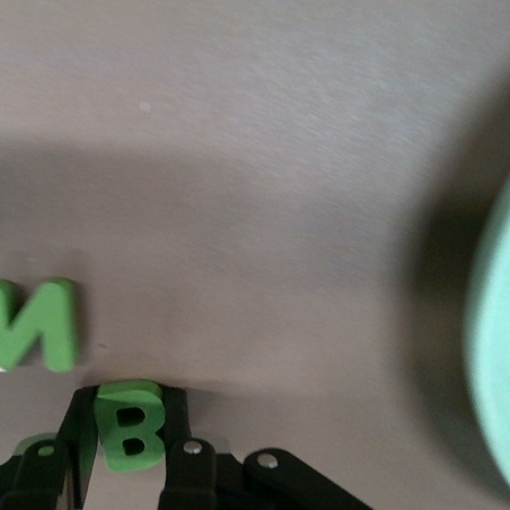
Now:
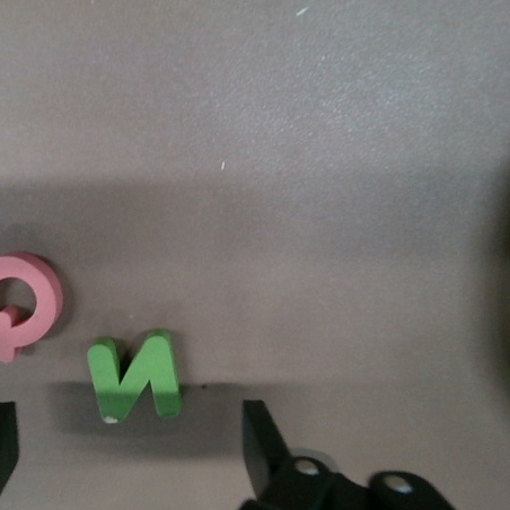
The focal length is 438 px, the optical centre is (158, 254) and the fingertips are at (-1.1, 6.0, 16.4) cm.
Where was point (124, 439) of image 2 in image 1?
[10, 396]
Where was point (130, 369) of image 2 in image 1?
[19, 314]
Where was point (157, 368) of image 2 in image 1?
[50, 317]
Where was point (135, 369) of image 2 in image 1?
[26, 315]
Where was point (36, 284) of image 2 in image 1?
out of view
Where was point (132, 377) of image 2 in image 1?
[22, 324]
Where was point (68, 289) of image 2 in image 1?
out of view
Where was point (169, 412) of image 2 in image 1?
[60, 367]
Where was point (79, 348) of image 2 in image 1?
out of view
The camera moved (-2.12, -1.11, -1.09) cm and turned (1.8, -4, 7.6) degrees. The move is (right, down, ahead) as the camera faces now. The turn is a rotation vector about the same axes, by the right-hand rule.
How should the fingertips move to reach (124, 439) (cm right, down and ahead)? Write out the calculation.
Match in image 1: (10, 396)
Lens distortion: small
Corrected for the turn = (10, 396) rotated by (-1.8, 4, -7.6) degrees = (62, 425)
Shift in x = 62 - 124 = -62 px
Pixels from centre = 62 - 158 = -96 px
Depth = (focal length * move right - pixels from centre * move ahead) / shift = (438 * (-2.12) - (-96) * (-1.09)) / (-62) = (-928.56 - 104.64) / (-62) = -1033.2 / (-62) = 16.7 cm
Right of the camera = (x - centre x) * depth / focal length = (124 - 158) * 16.7 / 438 = -1.3 cm
Down from the camera = (y - centre y) * depth / focal length = (439 - 254) * 16.7 / 438 = 7.1 cm
Offset = (right, down, depth) - fingertips = (-1.3, 7.1, 16.7) - (-1.1, 6.0, 16.4) = (-0.2, 1.1, 0.3) cm
Between the fingers? maybe
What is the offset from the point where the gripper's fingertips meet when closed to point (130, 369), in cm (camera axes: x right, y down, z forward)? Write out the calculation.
Match in image 1: (19, 314)
Lens distortion: small
Corrected for the turn = (19, 314) rotated by (-1.8, 4, -7.6) degrees = (61, 342)
Shift in x = 61 - 130 = -69 px
Pixels from centre = 61 - 158 = -97 px
Depth = (focal length * move right - pixels from centre * move ahead) / shift = (438 * (-2.12) - (-97) * (-1.09)) / (-69) = (-928.56 - 105.73) / (-69) = -1034.29 / (-69) = 15.0 cm
Right of the camera = (x - centre x) * depth / focal length = (130 - 158) * 15.0 / 438 = -1.0 cm
Down from the camera = (y - centre y) * depth / focal length = (369 - 254) * 15.0 / 438 = 3.9 cm
Offset = (right, down, depth) - fingertips = (-1.0, 3.9, 15.0) - (-1.1, 6.0, 16.4) = (0.1, -2.1, -1.4) cm
Between the fingers? no
